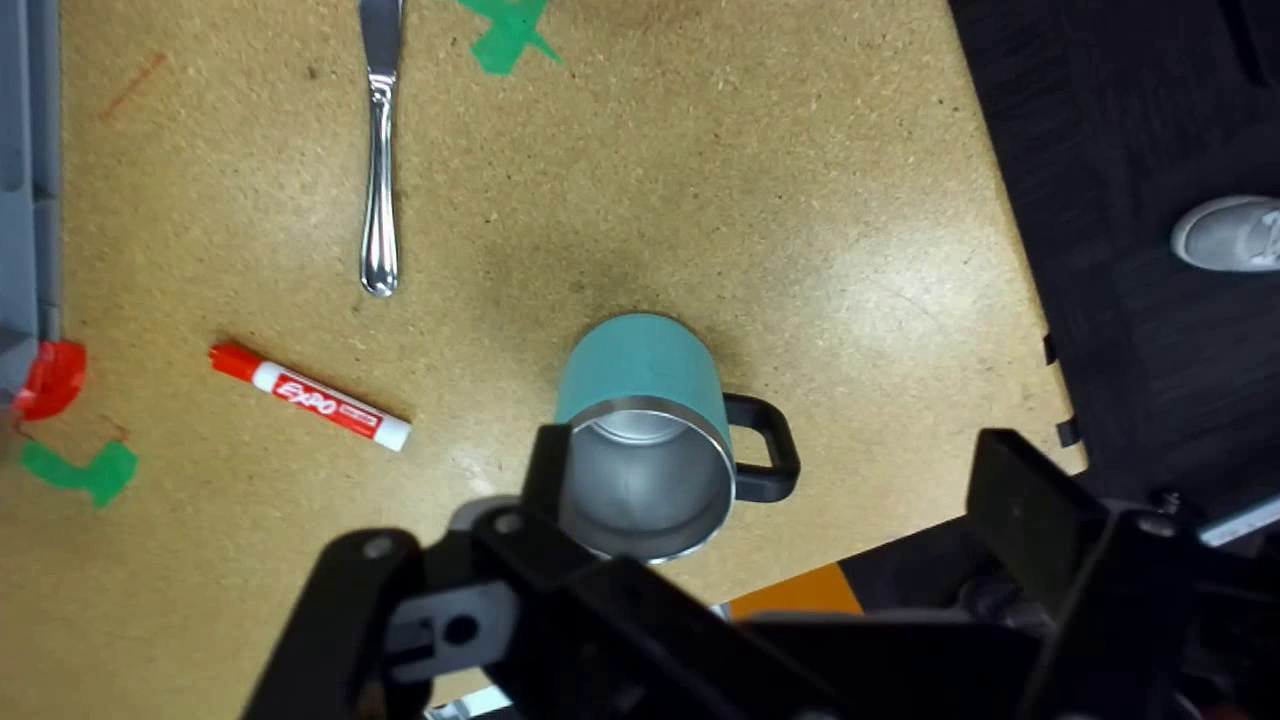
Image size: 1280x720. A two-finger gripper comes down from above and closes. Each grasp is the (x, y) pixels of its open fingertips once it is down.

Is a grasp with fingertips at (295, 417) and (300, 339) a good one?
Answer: Yes

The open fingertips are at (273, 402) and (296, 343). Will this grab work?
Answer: Yes

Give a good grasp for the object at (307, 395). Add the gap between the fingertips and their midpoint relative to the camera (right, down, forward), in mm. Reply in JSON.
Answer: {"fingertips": [[299, 417], [348, 362]], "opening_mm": 57, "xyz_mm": [-198, 17, 461]}

